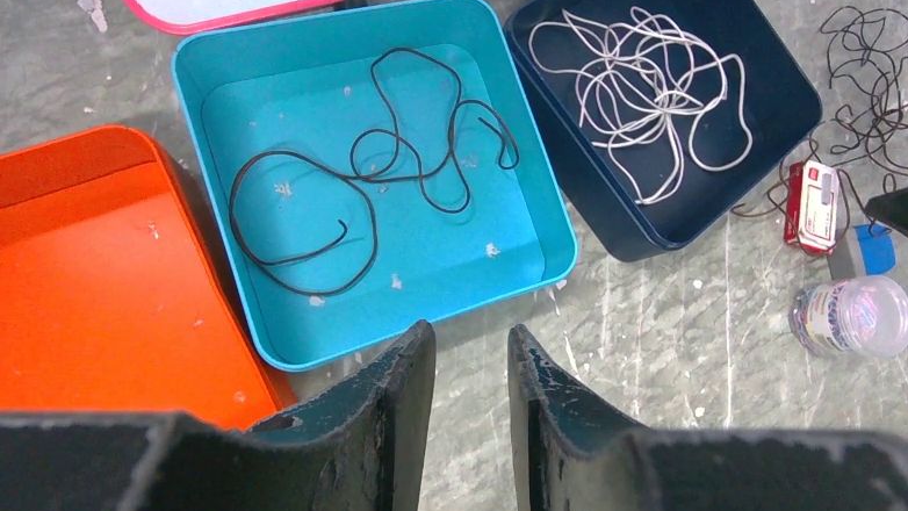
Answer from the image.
Which side edge, right or left, would the orange tray at (124,337) leave the frame through if it took the shortest horizontal path out?
Options: right | left
left
Which vertical line of a 3x3 composition grid lies closer to the teal bin at (272,78): left or right?
Options: right | left
left
